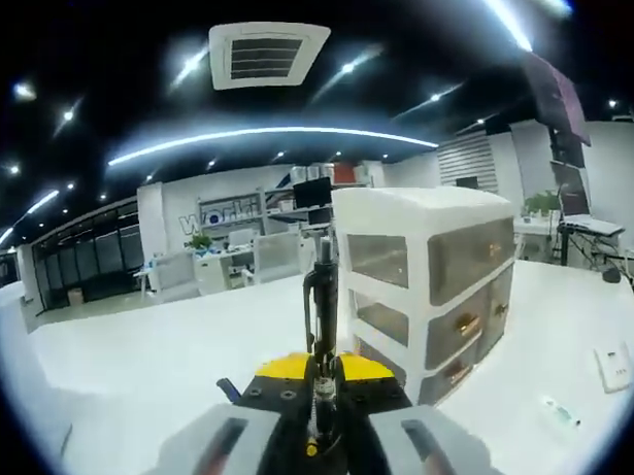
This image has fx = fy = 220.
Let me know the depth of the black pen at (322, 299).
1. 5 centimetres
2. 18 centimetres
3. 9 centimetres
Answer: 3. 9 centimetres
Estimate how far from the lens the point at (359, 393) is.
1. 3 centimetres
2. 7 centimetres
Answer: 2. 7 centimetres
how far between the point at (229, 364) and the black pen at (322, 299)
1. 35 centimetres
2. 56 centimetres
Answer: 1. 35 centimetres
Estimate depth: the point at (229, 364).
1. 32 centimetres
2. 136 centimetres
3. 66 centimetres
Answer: 1. 32 centimetres
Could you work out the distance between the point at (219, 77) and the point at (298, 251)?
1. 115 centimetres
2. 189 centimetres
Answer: 2. 189 centimetres
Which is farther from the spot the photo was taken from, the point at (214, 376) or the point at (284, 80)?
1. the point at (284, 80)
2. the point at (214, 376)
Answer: 1. the point at (284, 80)
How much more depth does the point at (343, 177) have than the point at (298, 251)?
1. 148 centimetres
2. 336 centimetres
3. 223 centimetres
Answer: 2. 336 centimetres
